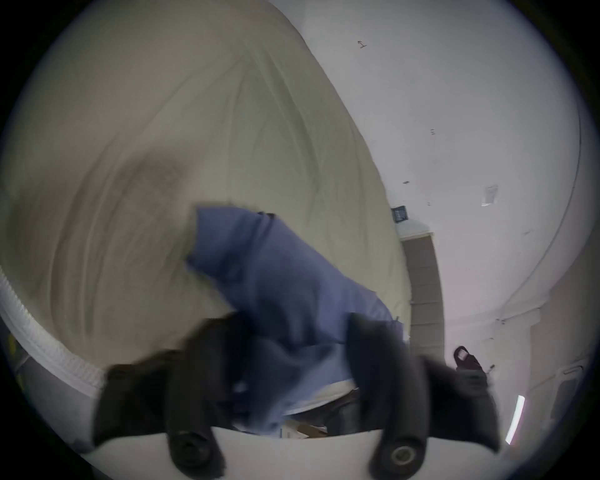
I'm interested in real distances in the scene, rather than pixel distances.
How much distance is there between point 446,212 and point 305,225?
1639 mm

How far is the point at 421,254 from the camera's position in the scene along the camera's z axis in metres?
1.297

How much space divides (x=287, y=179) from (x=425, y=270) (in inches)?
58.15

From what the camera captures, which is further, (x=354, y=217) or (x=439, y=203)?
(x=439, y=203)

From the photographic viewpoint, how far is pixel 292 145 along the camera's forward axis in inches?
7.47

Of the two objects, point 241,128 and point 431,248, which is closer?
point 241,128

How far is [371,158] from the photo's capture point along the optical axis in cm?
87.1

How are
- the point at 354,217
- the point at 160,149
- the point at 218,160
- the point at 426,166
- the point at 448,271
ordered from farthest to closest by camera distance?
the point at 448,271
the point at 426,166
the point at 354,217
the point at 218,160
the point at 160,149

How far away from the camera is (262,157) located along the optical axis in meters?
0.145

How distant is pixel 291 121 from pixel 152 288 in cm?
23.2

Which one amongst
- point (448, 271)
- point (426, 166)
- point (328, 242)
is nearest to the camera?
point (328, 242)

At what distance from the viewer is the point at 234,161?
120 mm

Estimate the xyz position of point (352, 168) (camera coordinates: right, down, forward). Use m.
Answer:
(0.129, -0.180, 0.408)

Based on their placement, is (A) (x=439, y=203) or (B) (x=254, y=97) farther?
(A) (x=439, y=203)

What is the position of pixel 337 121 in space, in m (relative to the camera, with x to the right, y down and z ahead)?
(0.101, -0.331, 0.412)

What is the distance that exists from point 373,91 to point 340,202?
3.064 feet

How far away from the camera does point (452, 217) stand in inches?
47.50

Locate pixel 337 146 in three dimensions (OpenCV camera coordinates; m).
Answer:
(0.078, -0.201, 0.339)

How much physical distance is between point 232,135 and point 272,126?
62 millimetres

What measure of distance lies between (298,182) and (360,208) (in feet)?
0.813

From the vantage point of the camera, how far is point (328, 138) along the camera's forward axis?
0.305 meters

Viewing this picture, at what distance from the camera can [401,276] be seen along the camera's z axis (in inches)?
37.07

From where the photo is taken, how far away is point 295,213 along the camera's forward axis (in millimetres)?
174
